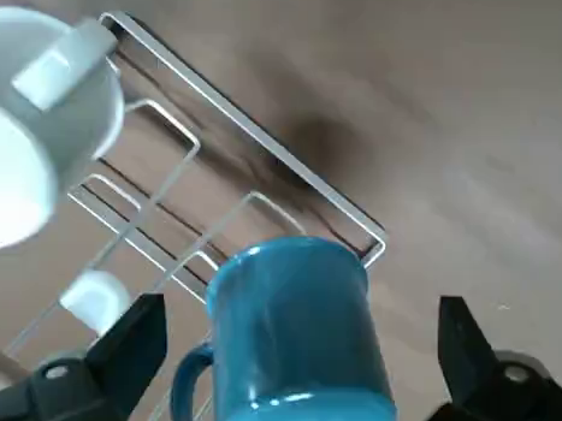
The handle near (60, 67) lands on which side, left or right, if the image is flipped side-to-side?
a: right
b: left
a
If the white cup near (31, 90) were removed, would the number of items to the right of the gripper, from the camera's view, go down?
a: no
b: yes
a
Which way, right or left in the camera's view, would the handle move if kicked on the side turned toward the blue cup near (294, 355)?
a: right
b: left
b
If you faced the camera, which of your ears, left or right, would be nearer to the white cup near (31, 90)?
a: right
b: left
a
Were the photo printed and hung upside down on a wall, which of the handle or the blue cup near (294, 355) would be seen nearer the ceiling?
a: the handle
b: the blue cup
b
